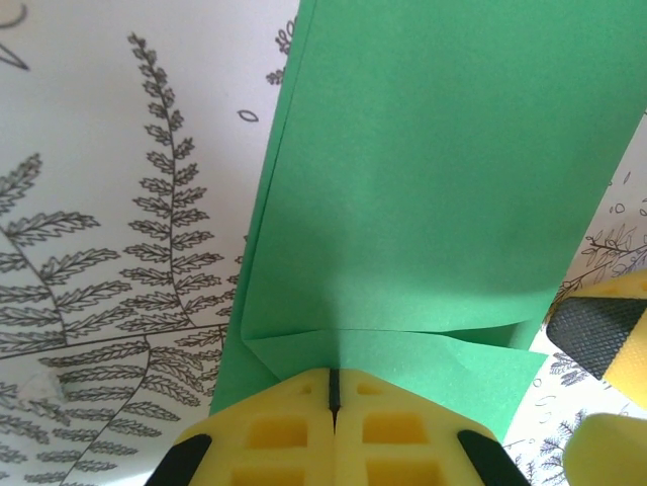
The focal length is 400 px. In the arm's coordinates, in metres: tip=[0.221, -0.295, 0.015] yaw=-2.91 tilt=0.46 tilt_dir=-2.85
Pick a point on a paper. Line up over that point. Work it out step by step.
Paper: at (435, 172)
Where the gripper would land: (331, 383)
Gap right in the picture ≈ 0.025 m
Gap up in the picture ≈ 0.049 m
Picture right, in the arm's axes = (cos(yaw), sin(yaw)) = (cos(-2.91), sin(-2.91)) = (-0.973, -0.230)
Picture up, in the arm's axes = (-sin(yaw), cos(yaw)) = (0.230, -0.973)
Move = gap right × picture right + gap up × picture up = 0.025 × (-0.973, -0.230) + 0.049 × (0.230, -0.973) = (-0.013, -0.053) m
Target = tip + move = (0.221, -0.295) + (-0.013, -0.053) = (0.208, -0.348) m
Distance to move = √((-0.013)² + (-0.053)²) = 0.055 m
Lined up to begin with (within 0.02 m)? 0.055 ≥ 0.02, so no
